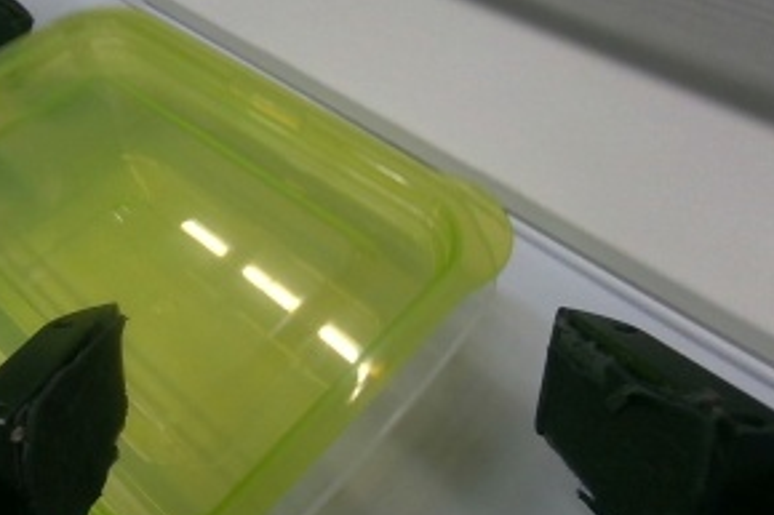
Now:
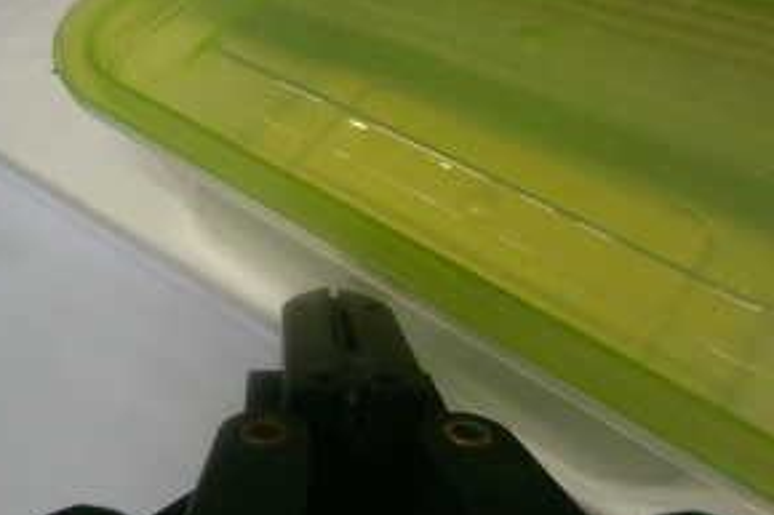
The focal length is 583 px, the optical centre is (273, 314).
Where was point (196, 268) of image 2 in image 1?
[285, 62]
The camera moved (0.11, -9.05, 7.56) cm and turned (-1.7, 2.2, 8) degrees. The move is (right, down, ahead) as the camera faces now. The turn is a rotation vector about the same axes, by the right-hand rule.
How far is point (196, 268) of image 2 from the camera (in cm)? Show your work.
Match in image 1: (285, 62)
Lens distortion: small
Corrected for the turn = (285, 62) rotated by (1.7, -2.2, -8) degrees = (226, 43)
Disparity in y = 43 - 268 = -225 px
Pixels from centre = 43 - 314 = -271 px
Depth = (focal length * move down - pixels from centre * move ahead) / disparity = (583 * (-9.05) - (-271) * 7.56) / (-225) = (-5276.15 - (-2048.76)) / (-225) = -3227.39 / (-225) = 14.3 cm
